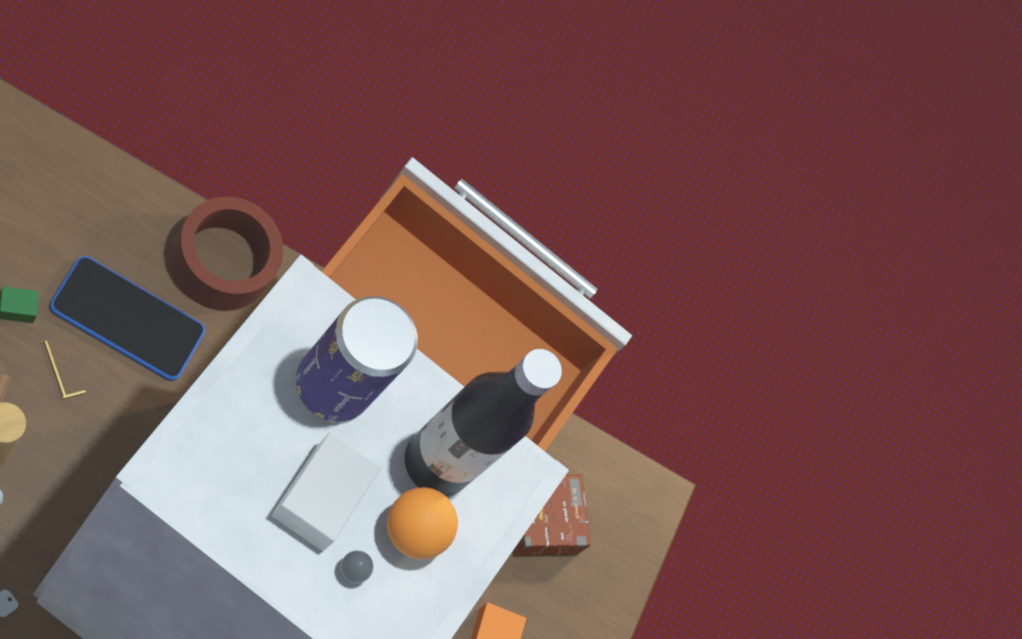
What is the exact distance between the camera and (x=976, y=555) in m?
3.555

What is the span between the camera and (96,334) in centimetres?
220.2

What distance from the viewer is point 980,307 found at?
12.226 ft

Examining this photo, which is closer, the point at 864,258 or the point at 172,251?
the point at 172,251

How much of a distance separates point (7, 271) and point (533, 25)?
1557mm

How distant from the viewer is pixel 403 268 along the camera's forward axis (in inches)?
79.97

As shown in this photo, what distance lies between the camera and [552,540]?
2.267 meters

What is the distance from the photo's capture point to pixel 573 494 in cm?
229.3

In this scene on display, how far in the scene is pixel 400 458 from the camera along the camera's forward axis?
1.870 meters

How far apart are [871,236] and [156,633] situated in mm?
1976

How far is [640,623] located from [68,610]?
1384 millimetres

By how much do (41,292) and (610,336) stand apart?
1.890ft

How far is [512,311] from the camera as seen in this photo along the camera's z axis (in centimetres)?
204.9

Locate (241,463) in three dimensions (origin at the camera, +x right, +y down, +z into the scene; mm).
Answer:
(-214, 114, 1819)

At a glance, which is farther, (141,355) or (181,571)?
(141,355)

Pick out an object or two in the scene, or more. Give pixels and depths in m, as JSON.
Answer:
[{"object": "phone", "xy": [127, 318], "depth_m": 2.219}, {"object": "can", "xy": [356, 359], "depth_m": 1.751}]

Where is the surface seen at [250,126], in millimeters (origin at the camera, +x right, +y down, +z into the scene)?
(-383, -283, 3364)

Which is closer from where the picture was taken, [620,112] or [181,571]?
[181,571]
